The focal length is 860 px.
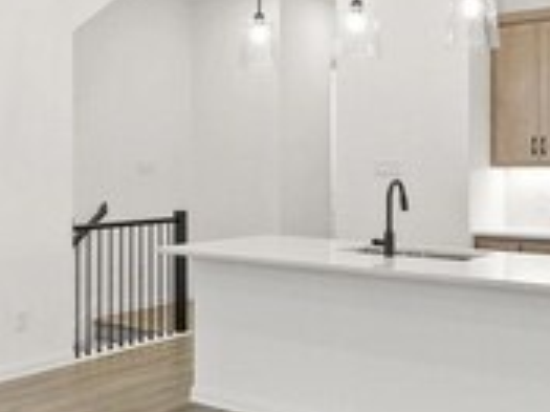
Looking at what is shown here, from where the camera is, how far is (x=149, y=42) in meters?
7.90

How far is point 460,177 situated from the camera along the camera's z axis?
19.1 feet

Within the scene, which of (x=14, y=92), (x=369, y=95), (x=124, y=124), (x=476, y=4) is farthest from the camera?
(x=124, y=124)

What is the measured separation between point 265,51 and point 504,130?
237 cm

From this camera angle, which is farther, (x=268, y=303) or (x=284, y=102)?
(x=284, y=102)

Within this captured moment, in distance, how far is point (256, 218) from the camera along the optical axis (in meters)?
8.29

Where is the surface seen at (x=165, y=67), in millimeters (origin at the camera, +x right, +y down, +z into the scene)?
(-1062, -1319, 8084)

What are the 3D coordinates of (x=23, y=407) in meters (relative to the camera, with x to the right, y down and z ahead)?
(-1.36, 1.08, 4.61)

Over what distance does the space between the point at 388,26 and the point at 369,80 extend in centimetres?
40

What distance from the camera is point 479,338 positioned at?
3734 millimetres

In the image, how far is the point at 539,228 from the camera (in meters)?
6.18

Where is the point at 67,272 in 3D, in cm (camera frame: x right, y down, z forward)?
(-139, 43, 566)

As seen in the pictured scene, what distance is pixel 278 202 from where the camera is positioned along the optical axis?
324 inches

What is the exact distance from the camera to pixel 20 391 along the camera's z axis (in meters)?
4.92

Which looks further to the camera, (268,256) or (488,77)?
(488,77)

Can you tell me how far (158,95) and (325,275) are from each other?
4285 mm

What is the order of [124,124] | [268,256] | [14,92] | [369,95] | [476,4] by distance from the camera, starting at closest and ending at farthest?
[476,4] → [268,256] → [14,92] → [369,95] → [124,124]

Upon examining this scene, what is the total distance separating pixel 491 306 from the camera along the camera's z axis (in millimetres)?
3698

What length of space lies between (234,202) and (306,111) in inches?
45.4

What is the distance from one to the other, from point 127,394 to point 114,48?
3680mm

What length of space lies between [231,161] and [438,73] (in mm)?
2935

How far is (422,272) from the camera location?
3613mm

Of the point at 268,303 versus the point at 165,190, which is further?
the point at 165,190
